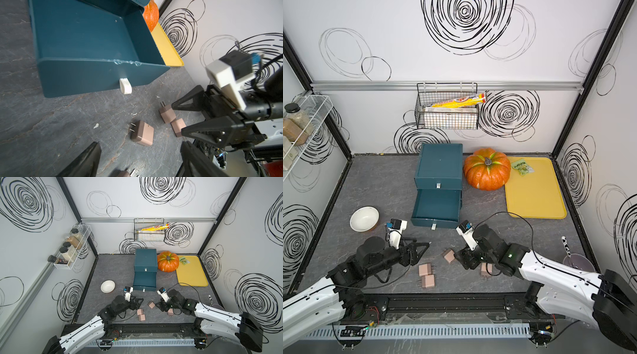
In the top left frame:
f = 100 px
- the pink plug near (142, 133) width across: 5.0 cm
